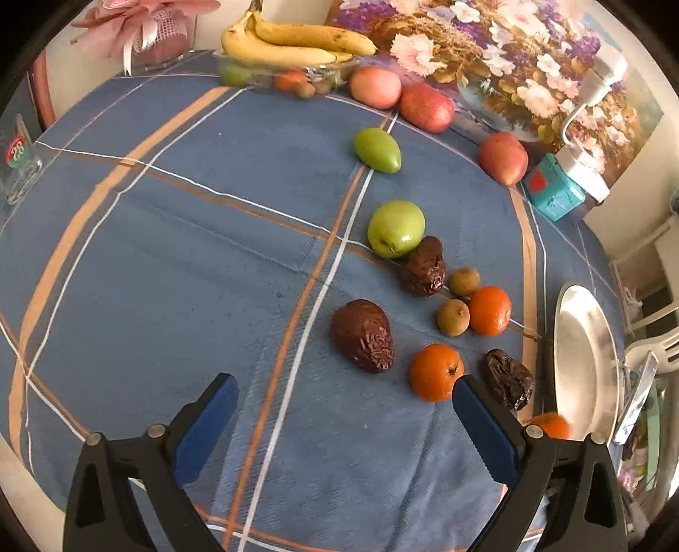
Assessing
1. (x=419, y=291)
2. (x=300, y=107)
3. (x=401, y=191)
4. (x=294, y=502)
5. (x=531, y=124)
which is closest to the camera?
(x=294, y=502)

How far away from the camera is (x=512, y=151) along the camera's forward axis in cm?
25.5

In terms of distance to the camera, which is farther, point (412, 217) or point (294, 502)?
point (412, 217)

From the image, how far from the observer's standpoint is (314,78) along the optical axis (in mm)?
230

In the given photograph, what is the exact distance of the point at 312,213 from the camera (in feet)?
0.64

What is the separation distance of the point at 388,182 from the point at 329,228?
0.284ft

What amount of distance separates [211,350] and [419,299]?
0.15 meters

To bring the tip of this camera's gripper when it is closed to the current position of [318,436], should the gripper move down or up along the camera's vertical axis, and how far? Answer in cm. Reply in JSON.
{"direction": "down", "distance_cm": 4.6}

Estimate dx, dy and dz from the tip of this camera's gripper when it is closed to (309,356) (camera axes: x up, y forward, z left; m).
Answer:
(0.000, 0.024, 0.020)

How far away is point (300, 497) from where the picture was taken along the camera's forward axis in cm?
11.9

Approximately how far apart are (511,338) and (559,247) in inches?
9.08

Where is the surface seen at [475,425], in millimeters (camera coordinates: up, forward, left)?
(-49, 82, -51)

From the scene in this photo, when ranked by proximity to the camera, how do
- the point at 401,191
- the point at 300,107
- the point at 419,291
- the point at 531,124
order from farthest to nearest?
the point at 531,124 → the point at 300,107 → the point at 401,191 → the point at 419,291

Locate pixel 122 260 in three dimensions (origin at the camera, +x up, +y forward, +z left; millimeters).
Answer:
(27, 138, 162)

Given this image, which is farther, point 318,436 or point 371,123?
point 371,123

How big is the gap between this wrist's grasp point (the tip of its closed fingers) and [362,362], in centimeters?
2.0

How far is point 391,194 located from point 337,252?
0.09 metres

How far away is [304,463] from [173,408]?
0.273 feet

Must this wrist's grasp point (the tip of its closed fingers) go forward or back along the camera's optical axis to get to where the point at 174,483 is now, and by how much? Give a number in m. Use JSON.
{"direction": "back", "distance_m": 0.088}

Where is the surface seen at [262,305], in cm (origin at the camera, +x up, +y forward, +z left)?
(-0.5, 15.8, 5.1)

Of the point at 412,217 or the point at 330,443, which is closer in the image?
the point at 330,443

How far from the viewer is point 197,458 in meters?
0.06

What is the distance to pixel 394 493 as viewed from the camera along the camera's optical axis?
0.434 ft

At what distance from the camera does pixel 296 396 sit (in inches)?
5.63

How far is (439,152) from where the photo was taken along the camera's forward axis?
0.914 ft

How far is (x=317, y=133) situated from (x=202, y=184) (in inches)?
5.18

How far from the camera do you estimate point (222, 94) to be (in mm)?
234
